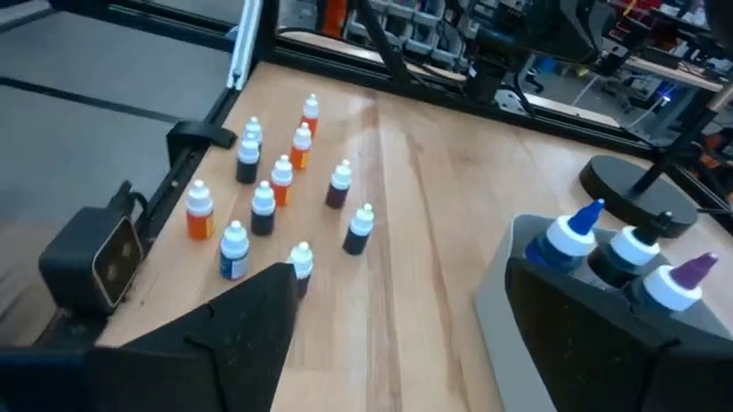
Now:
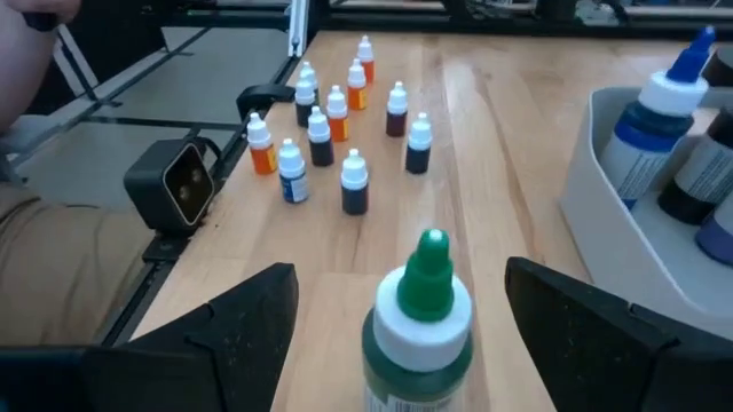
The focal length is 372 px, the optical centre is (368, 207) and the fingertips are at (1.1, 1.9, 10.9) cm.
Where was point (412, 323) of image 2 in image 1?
out of view
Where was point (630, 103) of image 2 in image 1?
[540, 232]
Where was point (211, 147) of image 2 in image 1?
[139, 199]
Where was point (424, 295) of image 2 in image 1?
out of view
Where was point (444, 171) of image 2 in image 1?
[378, 253]
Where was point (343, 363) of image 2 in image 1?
out of view
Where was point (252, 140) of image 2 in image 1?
[192, 207]
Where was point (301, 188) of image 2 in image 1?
[241, 265]
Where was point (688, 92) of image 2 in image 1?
[582, 241]
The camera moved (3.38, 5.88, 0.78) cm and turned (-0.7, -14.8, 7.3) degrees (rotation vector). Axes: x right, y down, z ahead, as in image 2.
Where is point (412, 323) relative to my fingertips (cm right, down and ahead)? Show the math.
In image 1: out of view, so can't triangulate
Depth by eye ≈ 9.6 cm
Right of the camera = (x - centre x) * depth / focal length = (412 - 368) * 9.6 / 372 = 1.1 cm
Down from the camera = (y - centre y) * depth / focal length = (323 - 207) * 9.6 / 372 = 3.0 cm
From the fingertips = (right, down, depth) - fingertips = (1.1, 3.0, 9.6) - (1.1, 1.9, 10.9) = (0.0, 1.1, -1.3) cm
Would closing now pinch that exact spot? yes
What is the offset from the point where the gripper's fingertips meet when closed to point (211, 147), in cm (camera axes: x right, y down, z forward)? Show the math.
In image 1: (139, 199)
Lens distortion: small
Without the rotation = (139, 199) rotated by (0.7, 14.8, -7.3) degrees = (256, 216)
Shift in y = 216 - 147 = 69 px
Pixels from centre = 216 - 207 = 9 px
Depth = (focal length * move down - pixels from centre * move ahead) / shift = (372 * 5.88 - 9 * 0.78) / 69 = (2187.36 - 7.02) / 69 = 2180.34 / 69 = 31.6 cm
Right of the camera = (x - centre x) * depth / focal length = (211 - 368) * 31.6 / 372 = -13.3 cm
Down from the camera = (y - centre y) * depth / focal length = (147 - 207) * 31.6 / 372 = -5.1 cm
From the fingertips = (right, down, depth) - fingertips = (-13.3, -5.1, 31.6) - (1.1, 1.9, 10.9) = (-14.4, -7.0, 20.7) cm
Would closing now pinch that exact spot? no
